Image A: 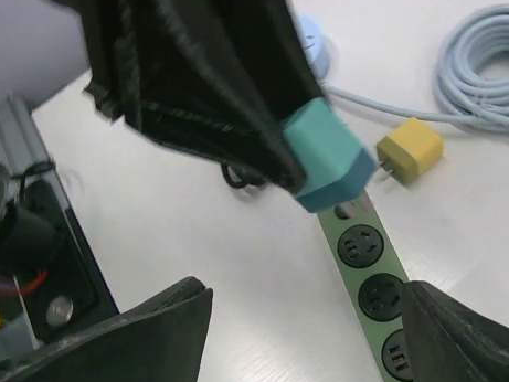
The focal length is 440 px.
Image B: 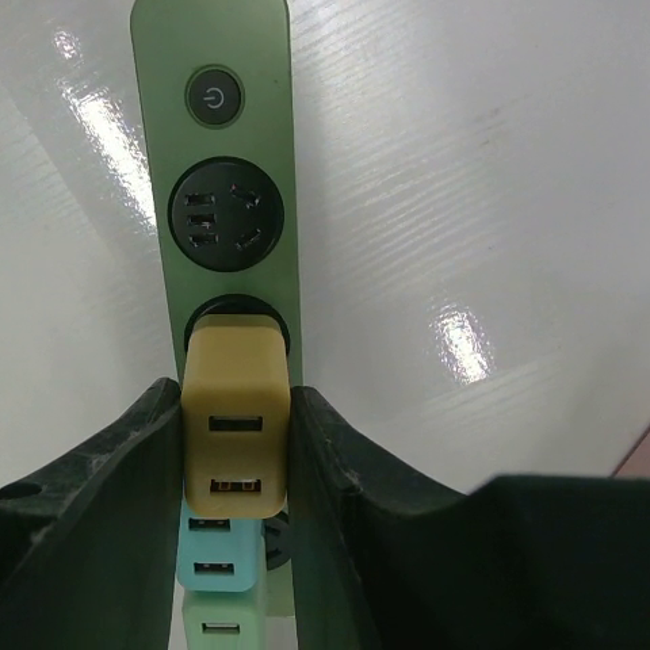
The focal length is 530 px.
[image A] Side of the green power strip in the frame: right.
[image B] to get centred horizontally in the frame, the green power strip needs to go right.
